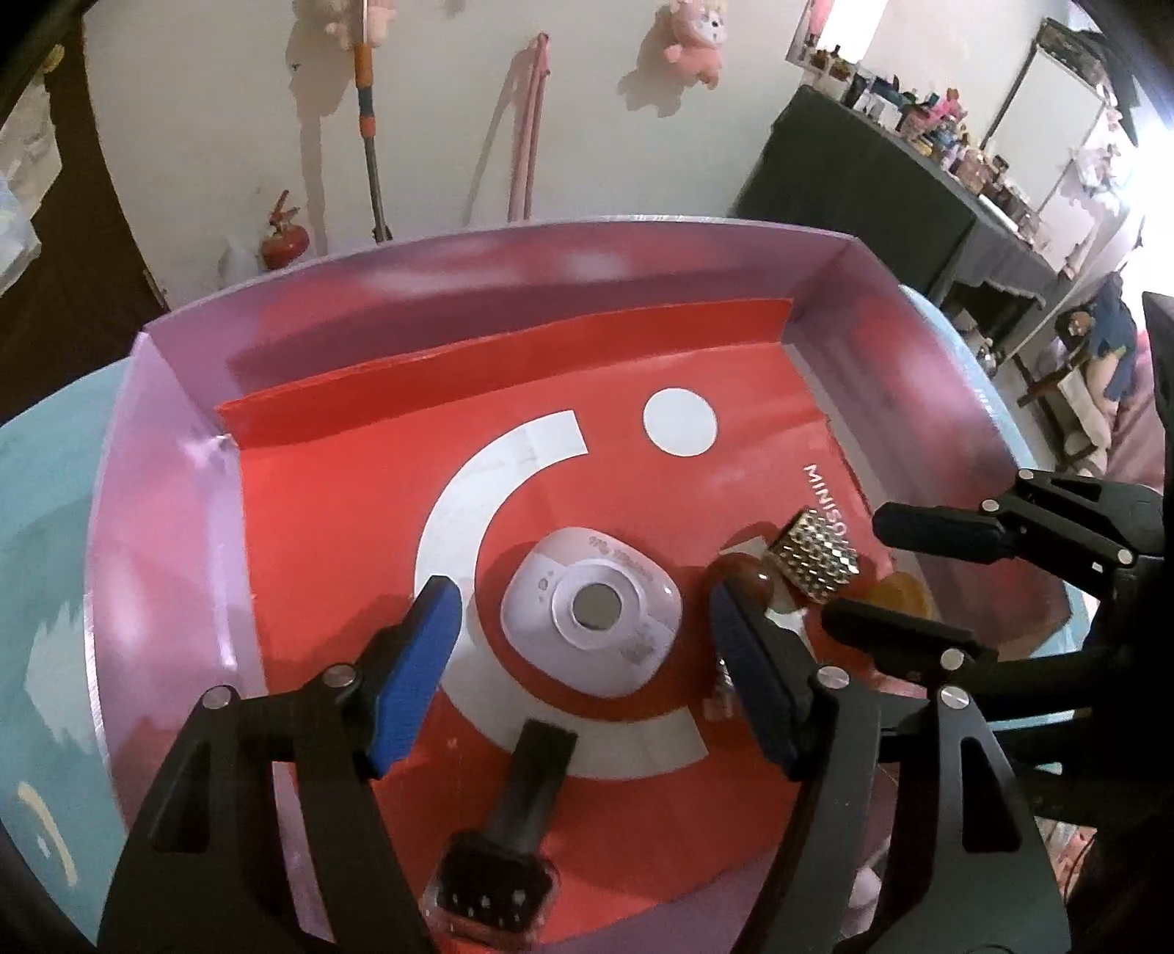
<question>Moving the dark nail polish bottle horizontally to reach the fire extinguisher: right or left?</question>
<answer>left</answer>
<question>Looking from the fire extinguisher in the image, is the white-pink rounded case at <591, 610> up or down?</question>
<answer>down</answer>
<question>To reach the white-pink rounded case at <591, 610>, which way would the fire extinguisher need to slide across the image, right or left?</question>
<answer>right</answer>
<question>Picture-wise, is the dark nail polish bottle up or down from the white-pink rounded case at <591, 610>?</question>
<answer>down</answer>
<question>Is the white-pink rounded case at <591, 610> too wide relative to a 7 cm gripper opening?</question>
<answer>no</answer>
